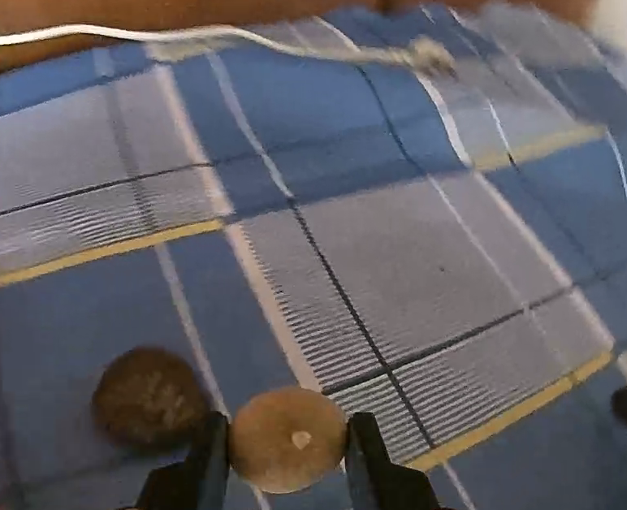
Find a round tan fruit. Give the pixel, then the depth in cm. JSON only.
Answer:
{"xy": [287, 440], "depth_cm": 10.3}

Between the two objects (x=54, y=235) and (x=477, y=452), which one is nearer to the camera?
(x=477, y=452)

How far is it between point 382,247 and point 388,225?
0.017m

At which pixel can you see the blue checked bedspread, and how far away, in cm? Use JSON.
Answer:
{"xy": [370, 257], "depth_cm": 26.4}

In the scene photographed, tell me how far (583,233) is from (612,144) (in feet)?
0.310

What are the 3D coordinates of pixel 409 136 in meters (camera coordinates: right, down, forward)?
(0.065, -0.080, 0.328)

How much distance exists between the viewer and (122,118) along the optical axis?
0.305 m

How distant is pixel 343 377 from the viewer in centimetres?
21.7

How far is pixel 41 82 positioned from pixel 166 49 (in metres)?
0.097

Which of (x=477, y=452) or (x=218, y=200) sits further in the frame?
(x=218, y=200)

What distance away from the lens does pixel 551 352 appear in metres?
0.241

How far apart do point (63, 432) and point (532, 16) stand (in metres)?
0.626

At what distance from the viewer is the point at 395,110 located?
0.329m

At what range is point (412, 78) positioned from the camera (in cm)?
33.8

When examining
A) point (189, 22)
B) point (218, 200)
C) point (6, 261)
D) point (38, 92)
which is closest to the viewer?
point (6, 261)

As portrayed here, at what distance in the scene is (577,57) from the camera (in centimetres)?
49.4

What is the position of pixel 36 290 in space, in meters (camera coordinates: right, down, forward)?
(-0.135, 0.015, 0.217)

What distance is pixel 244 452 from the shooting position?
10.4cm

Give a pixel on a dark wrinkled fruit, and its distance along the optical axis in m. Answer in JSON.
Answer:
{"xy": [149, 397], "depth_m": 0.174}

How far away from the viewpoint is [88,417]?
185mm
